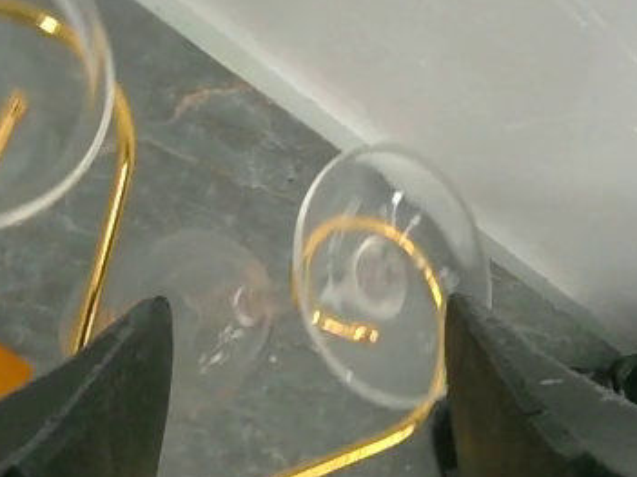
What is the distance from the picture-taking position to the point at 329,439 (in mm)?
606

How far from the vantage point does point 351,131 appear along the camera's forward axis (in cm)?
67.3

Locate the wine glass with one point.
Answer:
(387, 276)

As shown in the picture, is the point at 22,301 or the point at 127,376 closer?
the point at 127,376

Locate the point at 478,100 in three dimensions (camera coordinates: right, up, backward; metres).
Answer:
(0.125, 0.108, -0.610)

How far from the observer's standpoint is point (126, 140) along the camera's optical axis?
52.5cm

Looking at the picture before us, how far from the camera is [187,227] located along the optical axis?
0.559 metres

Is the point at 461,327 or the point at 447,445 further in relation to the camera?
the point at 447,445

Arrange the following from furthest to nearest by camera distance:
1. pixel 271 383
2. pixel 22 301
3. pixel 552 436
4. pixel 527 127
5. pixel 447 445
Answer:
pixel 447 445
pixel 527 127
pixel 271 383
pixel 22 301
pixel 552 436

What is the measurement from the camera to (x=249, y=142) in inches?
23.78

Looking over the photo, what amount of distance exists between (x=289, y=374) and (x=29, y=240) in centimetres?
21.4

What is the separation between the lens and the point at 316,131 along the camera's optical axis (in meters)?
0.649

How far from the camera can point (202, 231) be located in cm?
56.6

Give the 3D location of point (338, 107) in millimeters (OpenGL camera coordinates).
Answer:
(17, 111, -660)

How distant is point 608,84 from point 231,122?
10.90 inches

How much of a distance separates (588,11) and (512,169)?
20.0 centimetres

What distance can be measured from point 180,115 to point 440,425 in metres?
0.337

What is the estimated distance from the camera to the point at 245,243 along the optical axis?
58.8 cm
